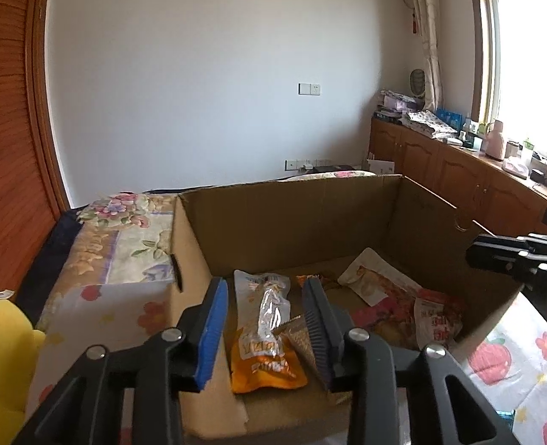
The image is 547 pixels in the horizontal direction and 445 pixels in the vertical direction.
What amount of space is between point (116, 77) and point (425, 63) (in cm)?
220.7

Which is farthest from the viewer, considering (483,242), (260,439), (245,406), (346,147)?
(346,147)

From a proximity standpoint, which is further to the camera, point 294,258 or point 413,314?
point 294,258

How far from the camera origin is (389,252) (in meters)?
0.372

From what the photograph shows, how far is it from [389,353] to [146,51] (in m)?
1.907

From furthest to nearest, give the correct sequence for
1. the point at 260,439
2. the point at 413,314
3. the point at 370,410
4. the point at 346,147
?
the point at 346,147 > the point at 413,314 > the point at 260,439 > the point at 370,410

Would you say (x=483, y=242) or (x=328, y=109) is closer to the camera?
(x=483, y=242)

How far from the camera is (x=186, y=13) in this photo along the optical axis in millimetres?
1234

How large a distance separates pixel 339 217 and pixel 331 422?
263 millimetres

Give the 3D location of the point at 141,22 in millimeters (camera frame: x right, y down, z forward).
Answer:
(-857, -1317, 1171)

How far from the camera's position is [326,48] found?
1589 mm

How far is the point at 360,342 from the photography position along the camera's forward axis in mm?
72

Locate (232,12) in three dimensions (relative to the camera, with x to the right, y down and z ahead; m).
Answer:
(-0.264, -1.404, 1.309)

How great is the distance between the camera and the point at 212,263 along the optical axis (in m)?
0.310

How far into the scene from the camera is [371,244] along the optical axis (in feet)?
1.223

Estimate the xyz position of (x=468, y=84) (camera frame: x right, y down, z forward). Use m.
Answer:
(1.401, -0.971, 1.271)

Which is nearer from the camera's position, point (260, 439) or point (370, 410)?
point (370, 410)

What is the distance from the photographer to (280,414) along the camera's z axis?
0.176 metres

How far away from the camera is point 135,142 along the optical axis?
160.3 cm

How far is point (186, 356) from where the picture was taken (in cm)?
7.3

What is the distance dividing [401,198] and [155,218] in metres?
0.844

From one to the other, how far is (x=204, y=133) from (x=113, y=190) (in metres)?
0.840

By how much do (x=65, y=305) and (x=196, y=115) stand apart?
5.417ft
